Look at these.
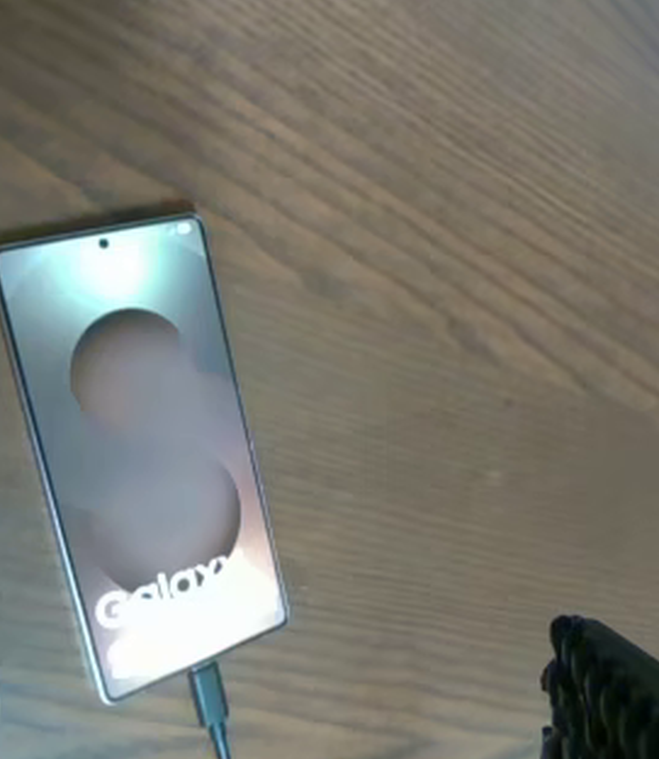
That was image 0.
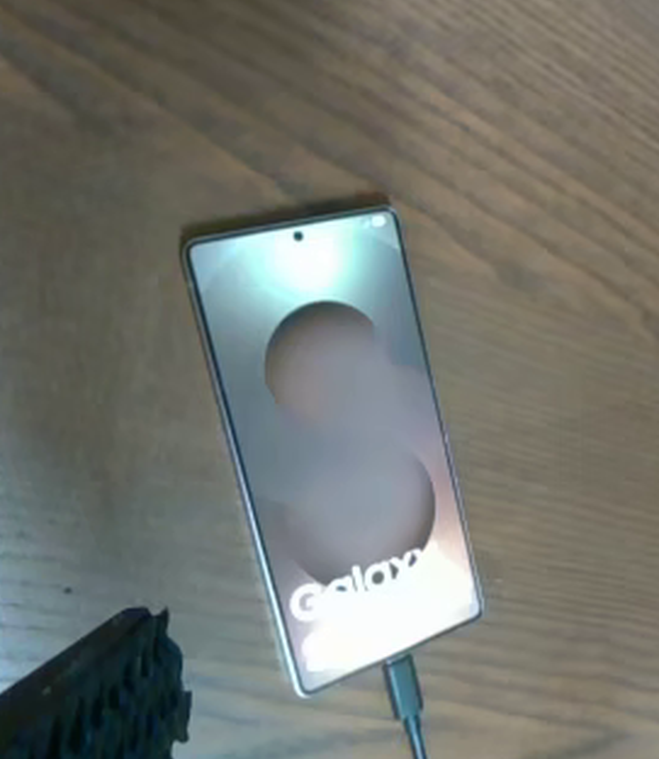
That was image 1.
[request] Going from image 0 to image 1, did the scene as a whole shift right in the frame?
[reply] yes
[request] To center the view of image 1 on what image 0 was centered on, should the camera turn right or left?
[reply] right
